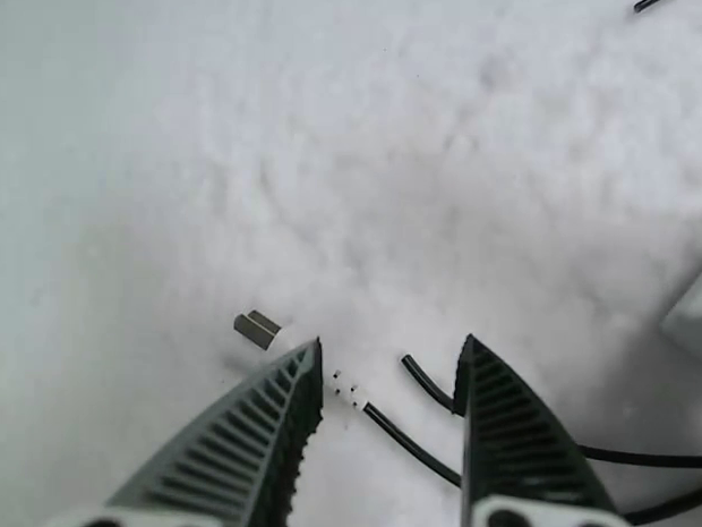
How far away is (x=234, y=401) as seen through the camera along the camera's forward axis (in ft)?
0.33

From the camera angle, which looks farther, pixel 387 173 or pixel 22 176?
pixel 22 176

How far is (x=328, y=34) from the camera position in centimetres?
22.5

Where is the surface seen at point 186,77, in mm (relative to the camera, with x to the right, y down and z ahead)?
(-76, -85, 236)

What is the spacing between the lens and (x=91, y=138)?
238 millimetres

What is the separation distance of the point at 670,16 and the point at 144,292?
233mm

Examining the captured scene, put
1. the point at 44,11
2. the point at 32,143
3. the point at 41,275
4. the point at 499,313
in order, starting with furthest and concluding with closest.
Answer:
the point at 44,11 > the point at 32,143 > the point at 41,275 > the point at 499,313

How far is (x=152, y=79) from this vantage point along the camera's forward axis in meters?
0.24

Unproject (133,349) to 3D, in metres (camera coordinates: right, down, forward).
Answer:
(-0.088, 0.035, 0.206)

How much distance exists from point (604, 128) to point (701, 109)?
0.03 metres

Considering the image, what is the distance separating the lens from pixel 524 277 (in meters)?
0.18

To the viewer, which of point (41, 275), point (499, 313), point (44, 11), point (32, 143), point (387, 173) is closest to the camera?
point (499, 313)

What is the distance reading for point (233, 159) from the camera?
21.9 cm

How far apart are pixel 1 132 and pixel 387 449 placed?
237 mm

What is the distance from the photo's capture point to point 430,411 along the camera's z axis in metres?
0.18

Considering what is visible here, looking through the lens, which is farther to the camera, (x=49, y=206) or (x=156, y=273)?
(x=49, y=206)

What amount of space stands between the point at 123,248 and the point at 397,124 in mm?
127

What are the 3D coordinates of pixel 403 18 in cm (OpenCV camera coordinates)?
(2.3, -10.5, 21.9)

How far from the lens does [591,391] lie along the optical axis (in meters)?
0.17

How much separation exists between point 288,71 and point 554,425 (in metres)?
0.18

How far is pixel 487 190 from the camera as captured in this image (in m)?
0.19

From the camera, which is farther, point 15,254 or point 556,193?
point 15,254

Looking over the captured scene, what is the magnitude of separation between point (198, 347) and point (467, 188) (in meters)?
0.12
